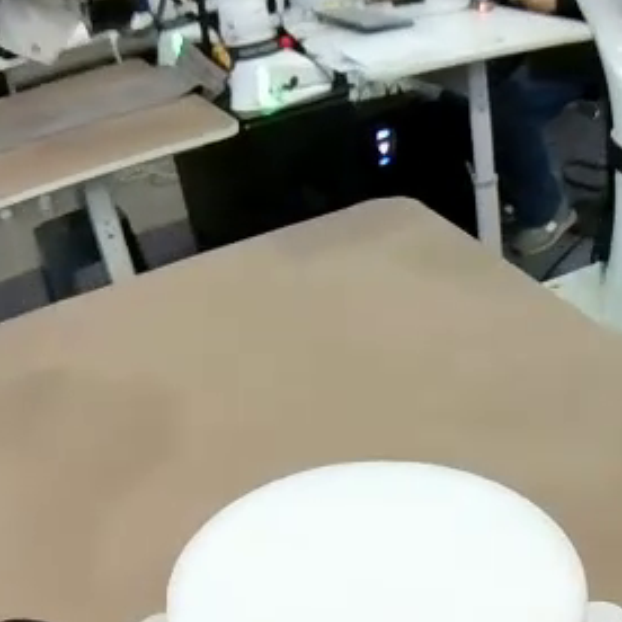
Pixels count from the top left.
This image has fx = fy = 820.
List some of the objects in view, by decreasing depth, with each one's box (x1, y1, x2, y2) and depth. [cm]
- black trash bin: [34, 210, 149, 302]; 220.5 cm
- laptop: [316, 7, 415, 34]; 214.9 cm
- white table: [288, 0, 593, 252]; 188.8 cm

